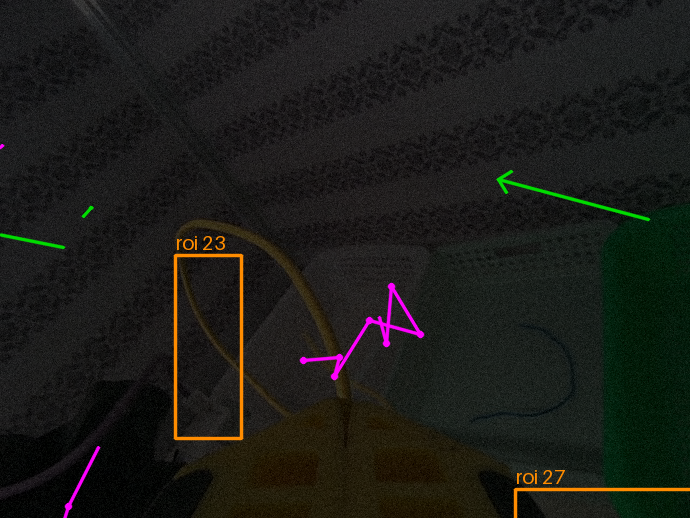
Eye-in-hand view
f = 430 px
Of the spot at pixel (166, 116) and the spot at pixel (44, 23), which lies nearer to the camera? the spot at pixel (44, 23)
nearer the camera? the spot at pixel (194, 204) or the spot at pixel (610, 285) the spot at pixel (610, 285)
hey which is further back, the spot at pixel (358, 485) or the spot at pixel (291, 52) the spot at pixel (291, 52)
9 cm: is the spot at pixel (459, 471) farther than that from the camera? no
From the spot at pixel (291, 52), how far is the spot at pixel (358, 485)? 69.3 cm
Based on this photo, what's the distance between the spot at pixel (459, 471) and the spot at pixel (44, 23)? 93.9 cm
